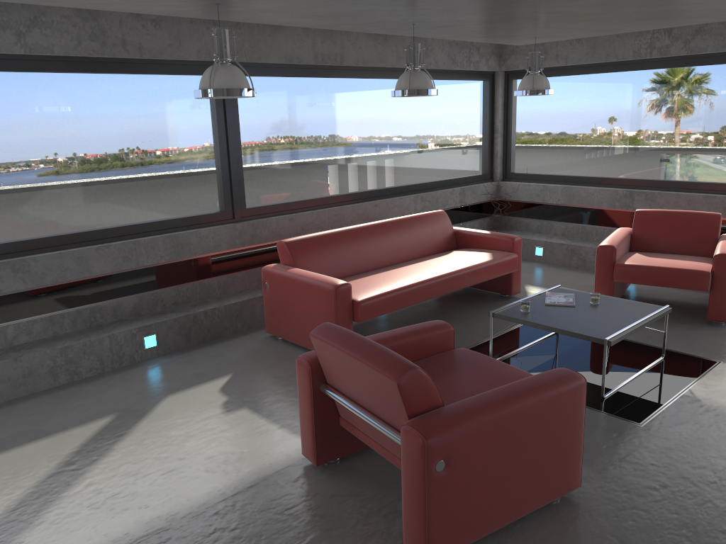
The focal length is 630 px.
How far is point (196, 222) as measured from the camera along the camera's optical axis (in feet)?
19.2

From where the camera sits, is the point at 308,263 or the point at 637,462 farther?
the point at 308,263

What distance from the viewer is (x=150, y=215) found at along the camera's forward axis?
5612 mm

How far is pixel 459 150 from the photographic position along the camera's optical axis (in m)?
8.41

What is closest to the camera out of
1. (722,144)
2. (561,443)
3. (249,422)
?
(561,443)

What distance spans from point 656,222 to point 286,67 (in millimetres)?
4068

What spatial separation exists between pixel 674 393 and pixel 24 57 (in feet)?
17.3

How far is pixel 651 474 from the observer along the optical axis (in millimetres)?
3400

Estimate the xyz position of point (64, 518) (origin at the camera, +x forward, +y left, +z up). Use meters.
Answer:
(3.20, 1.52, -1.25)

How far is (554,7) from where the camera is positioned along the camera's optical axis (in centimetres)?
448

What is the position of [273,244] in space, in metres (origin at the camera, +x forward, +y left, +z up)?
(6.39, 0.91, 0.28)

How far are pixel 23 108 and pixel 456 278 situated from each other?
3808 mm

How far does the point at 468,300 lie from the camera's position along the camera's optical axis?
665 cm

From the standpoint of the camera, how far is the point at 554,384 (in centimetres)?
300

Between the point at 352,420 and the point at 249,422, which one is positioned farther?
the point at 249,422

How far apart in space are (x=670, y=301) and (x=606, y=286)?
860mm

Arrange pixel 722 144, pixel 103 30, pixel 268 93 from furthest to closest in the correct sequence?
pixel 722 144, pixel 268 93, pixel 103 30

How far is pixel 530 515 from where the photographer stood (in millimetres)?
3097

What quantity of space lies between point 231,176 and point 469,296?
280cm

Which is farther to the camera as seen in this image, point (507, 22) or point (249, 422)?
point (507, 22)

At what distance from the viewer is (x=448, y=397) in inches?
129

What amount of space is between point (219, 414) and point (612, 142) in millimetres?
5927

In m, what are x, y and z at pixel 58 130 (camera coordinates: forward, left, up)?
(4.98, 2.41, 1.12)
